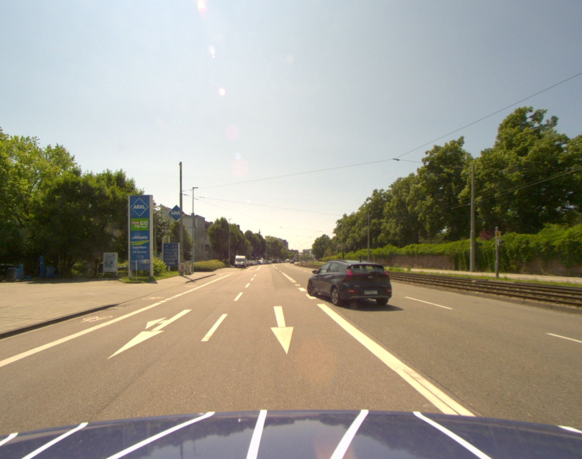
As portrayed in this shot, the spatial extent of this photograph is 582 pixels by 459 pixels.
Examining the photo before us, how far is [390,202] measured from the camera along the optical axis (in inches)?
2589

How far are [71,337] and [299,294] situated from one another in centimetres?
942

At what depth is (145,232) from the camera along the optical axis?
23412 mm

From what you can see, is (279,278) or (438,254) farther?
(438,254)

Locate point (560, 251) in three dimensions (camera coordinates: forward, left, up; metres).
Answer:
(22.42, -18.38, -1.69)

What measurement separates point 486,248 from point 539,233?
4.79 metres

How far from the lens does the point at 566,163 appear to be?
93.9ft

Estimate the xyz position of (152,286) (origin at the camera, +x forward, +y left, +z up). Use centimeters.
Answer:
(1890, 936, -379)

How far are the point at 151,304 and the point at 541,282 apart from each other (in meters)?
21.4

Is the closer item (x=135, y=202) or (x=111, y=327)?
(x=111, y=327)

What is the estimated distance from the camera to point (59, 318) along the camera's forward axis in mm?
8467

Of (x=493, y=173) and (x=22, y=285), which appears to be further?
(x=493, y=173)

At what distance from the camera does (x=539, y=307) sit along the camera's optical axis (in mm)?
10516

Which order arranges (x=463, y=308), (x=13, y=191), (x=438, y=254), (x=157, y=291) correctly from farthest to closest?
(x=438, y=254) → (x=13, y=191) → (x=157, y=291) → (x=463, y=308)

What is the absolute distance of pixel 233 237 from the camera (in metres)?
66.7

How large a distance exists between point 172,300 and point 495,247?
1101 inches

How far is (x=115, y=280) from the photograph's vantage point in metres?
23.2

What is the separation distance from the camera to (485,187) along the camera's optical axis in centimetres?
3316

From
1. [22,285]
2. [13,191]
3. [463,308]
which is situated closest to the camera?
[463,308]

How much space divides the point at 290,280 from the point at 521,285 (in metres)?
14.3

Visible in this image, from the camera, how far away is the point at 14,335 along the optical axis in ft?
21.1

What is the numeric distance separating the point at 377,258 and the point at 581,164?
99.6 ft

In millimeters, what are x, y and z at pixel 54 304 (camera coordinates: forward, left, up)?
(10680, 9337, -2950)
